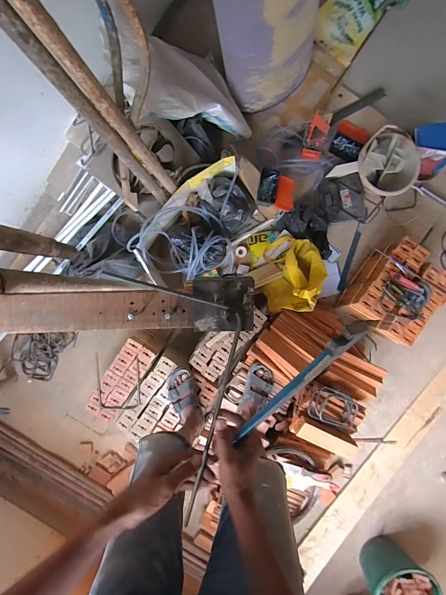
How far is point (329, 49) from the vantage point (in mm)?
1350

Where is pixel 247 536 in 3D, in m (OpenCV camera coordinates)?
(0.034, 0.337, 0.412)

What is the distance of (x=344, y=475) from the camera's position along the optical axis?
1421 millimetres

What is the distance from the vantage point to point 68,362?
138.7 cm

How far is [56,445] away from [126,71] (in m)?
1.599

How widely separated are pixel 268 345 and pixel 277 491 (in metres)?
0.513

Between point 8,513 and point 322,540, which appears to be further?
point 322,540

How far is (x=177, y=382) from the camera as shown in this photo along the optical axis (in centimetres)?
114.4

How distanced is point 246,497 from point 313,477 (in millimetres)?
778

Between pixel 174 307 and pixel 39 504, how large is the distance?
154.3 centimetres

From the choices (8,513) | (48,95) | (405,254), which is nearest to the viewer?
(48,95)

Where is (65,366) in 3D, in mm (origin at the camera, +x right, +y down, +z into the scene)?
(-747, 327, 1388)

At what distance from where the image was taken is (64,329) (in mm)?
444

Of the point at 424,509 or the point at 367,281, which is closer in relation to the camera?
the point at 367,281

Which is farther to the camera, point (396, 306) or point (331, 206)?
point (331, 206)

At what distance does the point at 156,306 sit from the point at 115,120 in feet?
1.981

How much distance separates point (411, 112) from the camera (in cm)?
157.7

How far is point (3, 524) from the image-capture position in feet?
4.110

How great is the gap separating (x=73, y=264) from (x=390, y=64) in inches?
74.85

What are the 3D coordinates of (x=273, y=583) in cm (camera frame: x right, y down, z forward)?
(6.8, 38.3, 39.0)

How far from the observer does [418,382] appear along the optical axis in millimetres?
1428

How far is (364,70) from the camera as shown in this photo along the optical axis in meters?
1.575

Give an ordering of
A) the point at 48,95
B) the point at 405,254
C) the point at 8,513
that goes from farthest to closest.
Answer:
the point at 8,513
the point at 405,254
the point at 48,95
